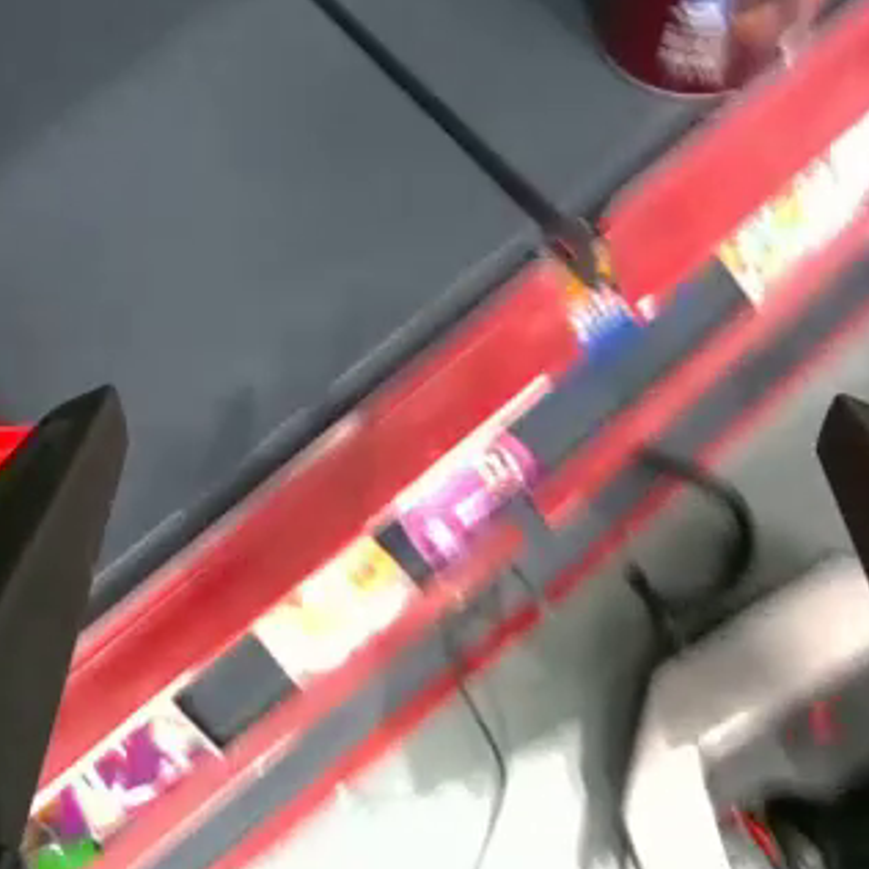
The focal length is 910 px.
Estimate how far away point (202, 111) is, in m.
0.295
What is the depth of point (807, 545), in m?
1.124
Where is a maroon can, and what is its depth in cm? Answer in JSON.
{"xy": [708, 12], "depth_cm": 24.0}
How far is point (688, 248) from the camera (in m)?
0.293
